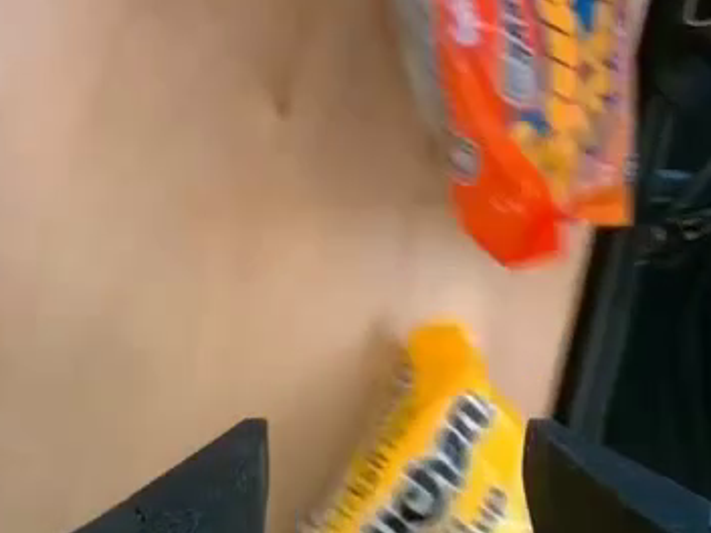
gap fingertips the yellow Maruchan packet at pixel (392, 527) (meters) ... 0.073
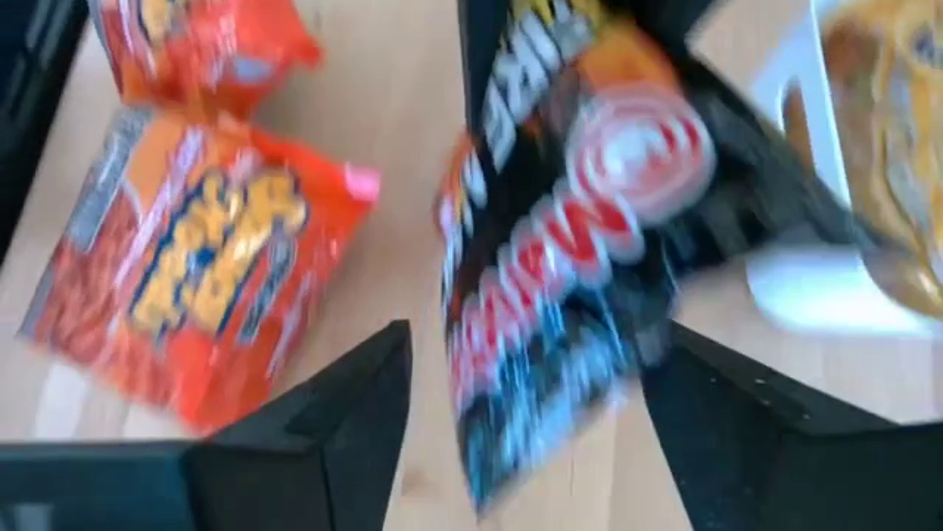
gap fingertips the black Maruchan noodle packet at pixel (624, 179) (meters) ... 0.047
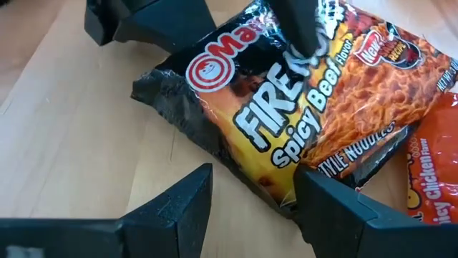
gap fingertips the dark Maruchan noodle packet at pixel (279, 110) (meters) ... 0.031
